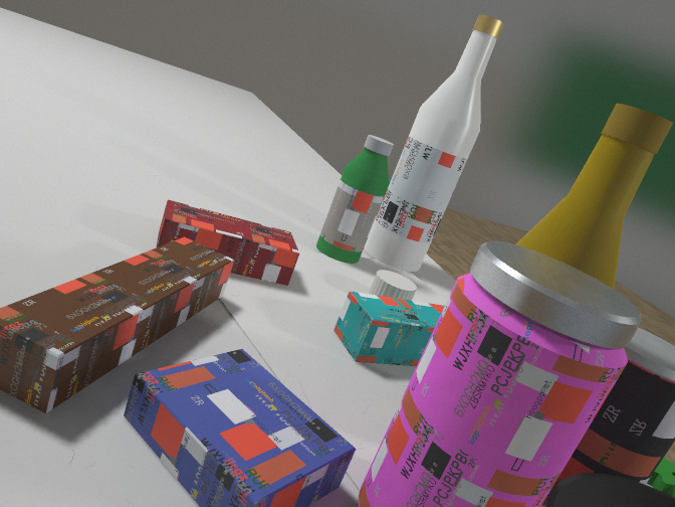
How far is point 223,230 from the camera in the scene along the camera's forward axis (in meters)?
0.48

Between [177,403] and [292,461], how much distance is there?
0.06m

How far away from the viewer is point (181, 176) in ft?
2.34

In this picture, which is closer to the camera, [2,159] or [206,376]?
[206,376]

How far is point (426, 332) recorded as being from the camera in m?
0.44

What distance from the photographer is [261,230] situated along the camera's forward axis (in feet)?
1.69

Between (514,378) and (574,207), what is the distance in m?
0.13

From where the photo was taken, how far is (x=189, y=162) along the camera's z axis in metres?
0.79

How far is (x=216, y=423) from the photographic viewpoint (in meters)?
0.26

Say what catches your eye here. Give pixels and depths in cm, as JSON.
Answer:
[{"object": "box", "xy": [236, 434], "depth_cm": 26.1}, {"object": "bottle", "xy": [357, 202], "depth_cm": 60.0}, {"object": "jar", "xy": [503, 385], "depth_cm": 21.4}]

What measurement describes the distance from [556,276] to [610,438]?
14.9 centimetres

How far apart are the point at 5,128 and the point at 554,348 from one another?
0.66m

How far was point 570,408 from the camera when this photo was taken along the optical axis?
0.21 meters

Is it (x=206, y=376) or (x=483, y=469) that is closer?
(x=483, y=469)

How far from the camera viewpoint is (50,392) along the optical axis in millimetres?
262

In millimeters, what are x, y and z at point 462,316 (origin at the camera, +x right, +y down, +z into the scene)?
(52, 26, 229)

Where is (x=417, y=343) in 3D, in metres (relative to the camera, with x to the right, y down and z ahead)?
(0.064, 0.072, 0.438)
